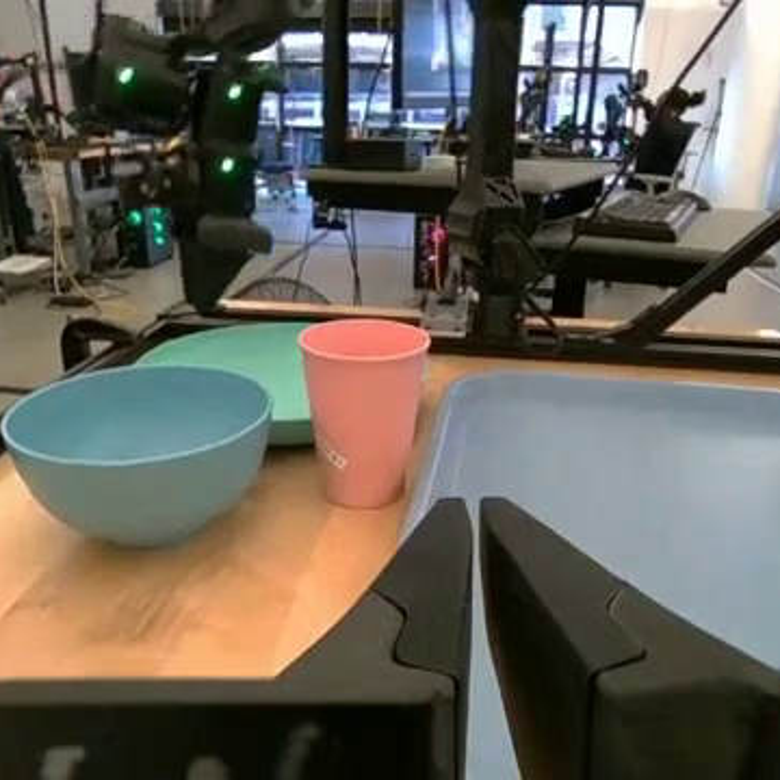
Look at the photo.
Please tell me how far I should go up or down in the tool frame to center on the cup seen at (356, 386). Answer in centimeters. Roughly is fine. 8 centimeters down
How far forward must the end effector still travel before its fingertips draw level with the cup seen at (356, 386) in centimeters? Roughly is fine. approx. 30 centimeters
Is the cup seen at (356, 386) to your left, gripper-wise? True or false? true
